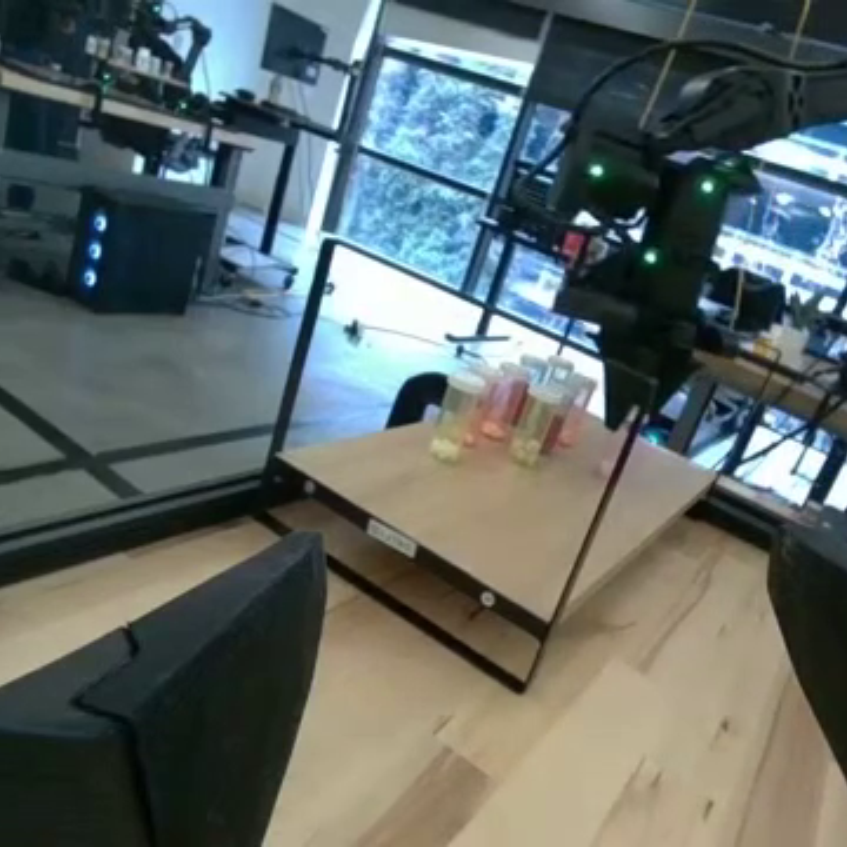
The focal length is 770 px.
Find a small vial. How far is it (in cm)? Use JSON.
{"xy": [462, 396], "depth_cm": 55.3}
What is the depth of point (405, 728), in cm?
35.5
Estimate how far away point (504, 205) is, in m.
3.292
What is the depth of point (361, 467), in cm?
49.1
